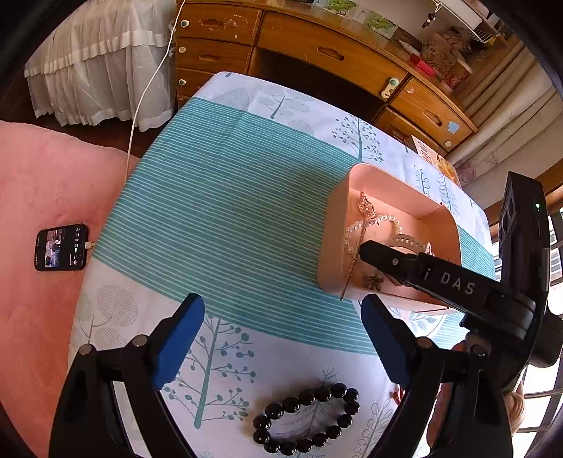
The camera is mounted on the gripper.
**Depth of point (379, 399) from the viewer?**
Around 166 mm.

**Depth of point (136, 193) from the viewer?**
Around 173 mm.

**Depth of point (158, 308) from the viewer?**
Around 150 mm.

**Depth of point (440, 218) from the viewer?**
Around 231 mm.

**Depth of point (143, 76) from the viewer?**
Around 571 mm.

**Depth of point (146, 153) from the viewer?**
Around 189 mm.

